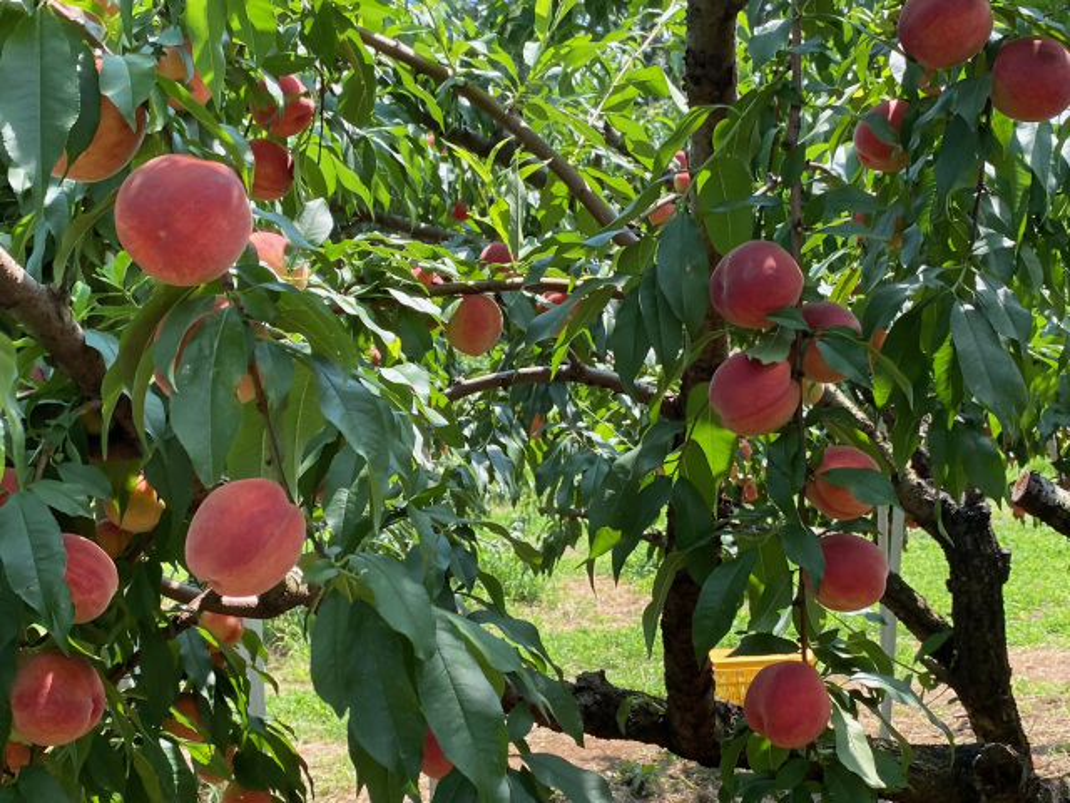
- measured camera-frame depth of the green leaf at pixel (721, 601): 1.5m
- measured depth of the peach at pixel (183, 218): 1.2m
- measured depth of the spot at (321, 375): 1.2m
